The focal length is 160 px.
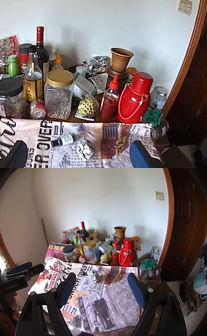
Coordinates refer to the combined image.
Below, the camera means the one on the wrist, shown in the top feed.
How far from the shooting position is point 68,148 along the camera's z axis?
0.428 meters

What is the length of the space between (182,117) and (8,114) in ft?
6.058

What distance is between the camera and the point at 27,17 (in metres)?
0.593

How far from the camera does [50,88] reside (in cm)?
46.4

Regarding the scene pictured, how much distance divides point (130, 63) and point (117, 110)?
12.96 inches

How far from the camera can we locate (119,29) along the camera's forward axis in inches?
28.07

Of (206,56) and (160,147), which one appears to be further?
(206,56)

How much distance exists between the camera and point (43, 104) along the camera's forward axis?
50.8 centimetres

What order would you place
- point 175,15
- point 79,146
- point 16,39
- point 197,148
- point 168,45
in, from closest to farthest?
point 79,146
point 16,39
point 175,15
point 168,45
point 197,148

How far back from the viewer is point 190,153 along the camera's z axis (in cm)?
136.2

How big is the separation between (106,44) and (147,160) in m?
0.695

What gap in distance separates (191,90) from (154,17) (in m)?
1.236

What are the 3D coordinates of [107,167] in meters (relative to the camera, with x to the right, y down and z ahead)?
(0.016, 0.232, 0.401)

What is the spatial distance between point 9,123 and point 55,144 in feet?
0.528

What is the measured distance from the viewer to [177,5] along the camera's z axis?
0.672 metres

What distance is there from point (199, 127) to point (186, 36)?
1.193m

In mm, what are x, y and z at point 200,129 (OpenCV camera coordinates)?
(1116, 461, 1477)

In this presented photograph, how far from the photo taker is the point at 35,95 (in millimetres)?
525

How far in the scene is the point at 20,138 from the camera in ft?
1.354

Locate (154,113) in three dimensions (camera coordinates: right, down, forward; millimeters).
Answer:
(280, 151, 819)

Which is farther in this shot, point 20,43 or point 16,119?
point 20,43

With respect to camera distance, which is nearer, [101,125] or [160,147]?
[101,125]

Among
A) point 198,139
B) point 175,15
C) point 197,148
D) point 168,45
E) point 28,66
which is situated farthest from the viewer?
point 198,139
